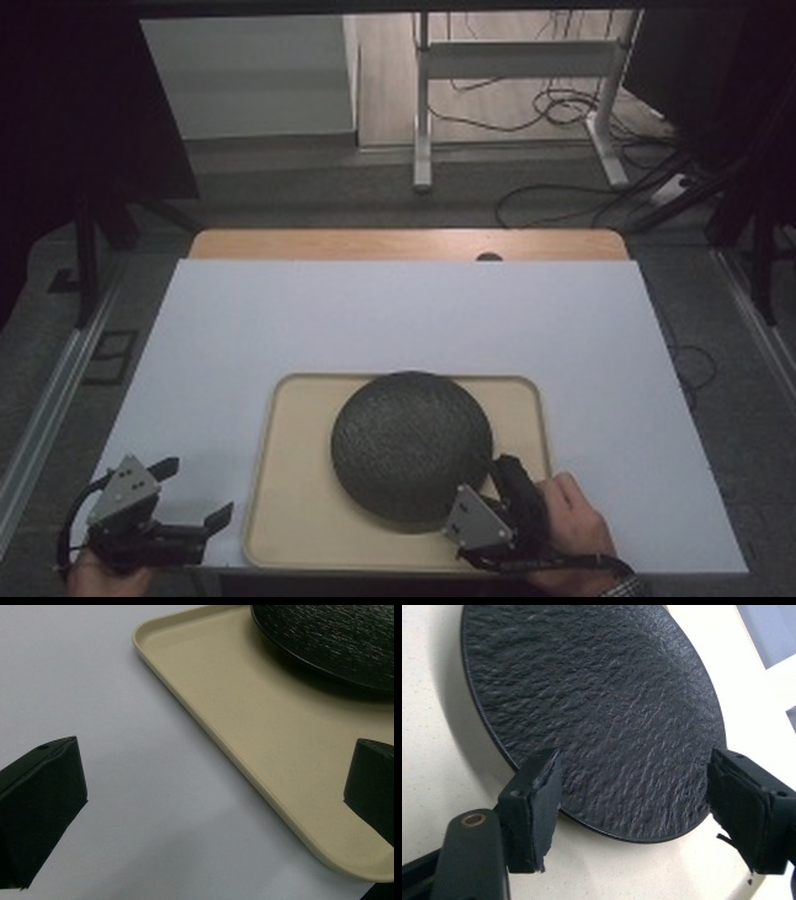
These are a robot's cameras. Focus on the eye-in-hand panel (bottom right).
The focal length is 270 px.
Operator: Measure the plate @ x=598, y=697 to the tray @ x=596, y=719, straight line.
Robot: Around 1.7 centimetres.
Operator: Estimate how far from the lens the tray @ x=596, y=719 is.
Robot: Around 17.0 centimetres.
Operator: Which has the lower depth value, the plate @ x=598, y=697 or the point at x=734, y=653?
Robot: The plate @ x=598, y=697.
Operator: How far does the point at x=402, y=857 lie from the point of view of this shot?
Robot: Around 10.4 centimetres.
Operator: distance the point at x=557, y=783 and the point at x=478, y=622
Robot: Around 9.5 centimetres.
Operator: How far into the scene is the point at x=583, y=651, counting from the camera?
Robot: Around 18.3 centimetres.
